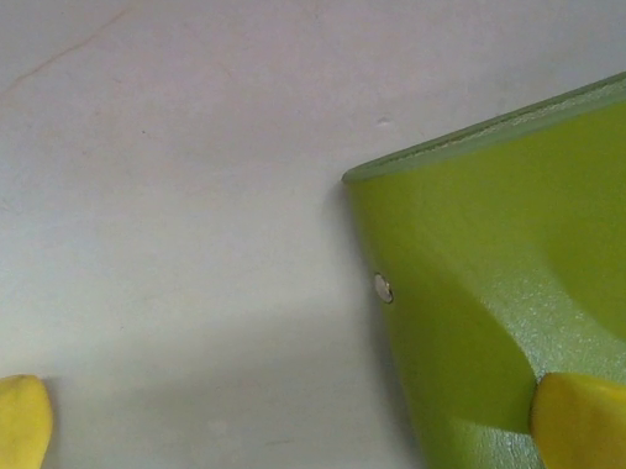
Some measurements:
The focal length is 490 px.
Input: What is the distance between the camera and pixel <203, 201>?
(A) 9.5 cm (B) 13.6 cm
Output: A
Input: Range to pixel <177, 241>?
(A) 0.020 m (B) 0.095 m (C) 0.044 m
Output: B
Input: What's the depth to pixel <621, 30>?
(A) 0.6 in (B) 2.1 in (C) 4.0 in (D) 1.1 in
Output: C
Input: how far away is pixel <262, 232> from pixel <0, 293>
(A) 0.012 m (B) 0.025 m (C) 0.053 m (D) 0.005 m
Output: C
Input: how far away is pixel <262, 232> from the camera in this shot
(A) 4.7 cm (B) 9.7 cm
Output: B
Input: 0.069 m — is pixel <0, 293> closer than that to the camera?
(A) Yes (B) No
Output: B
